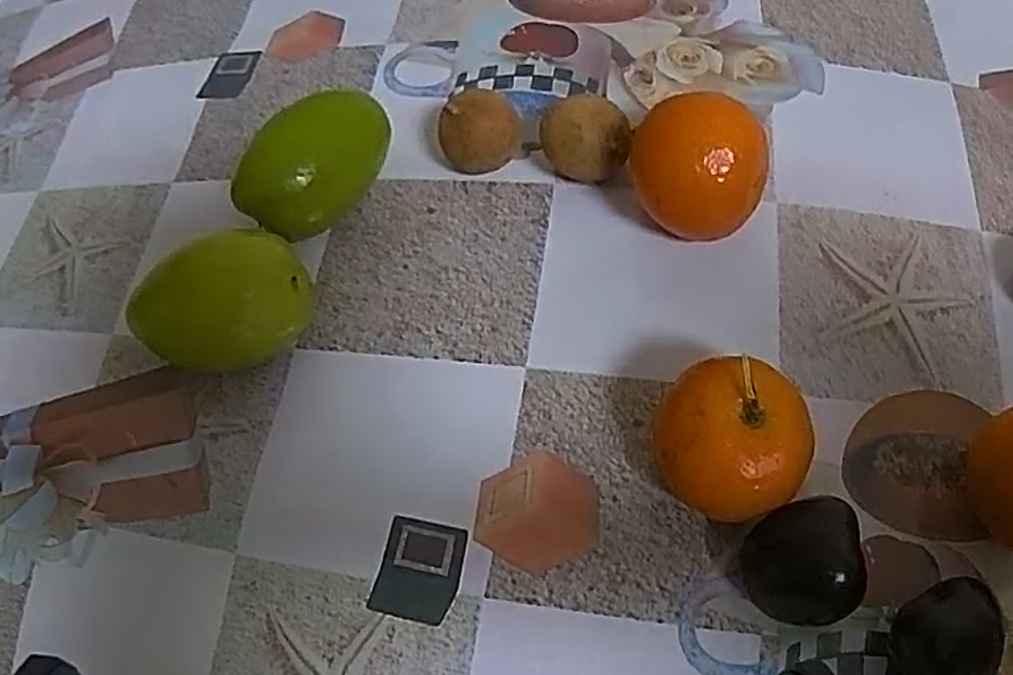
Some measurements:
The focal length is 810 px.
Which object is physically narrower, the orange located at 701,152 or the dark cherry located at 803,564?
The dark cherry.
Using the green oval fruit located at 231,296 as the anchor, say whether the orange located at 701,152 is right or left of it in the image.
Right.
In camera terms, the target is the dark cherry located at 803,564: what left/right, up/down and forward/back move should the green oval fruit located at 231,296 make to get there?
12.9 cm right; 6.2 cm down; 4.6 cm back.
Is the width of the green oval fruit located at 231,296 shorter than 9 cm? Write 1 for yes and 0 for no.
1
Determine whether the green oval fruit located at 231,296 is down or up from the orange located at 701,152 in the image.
Down.
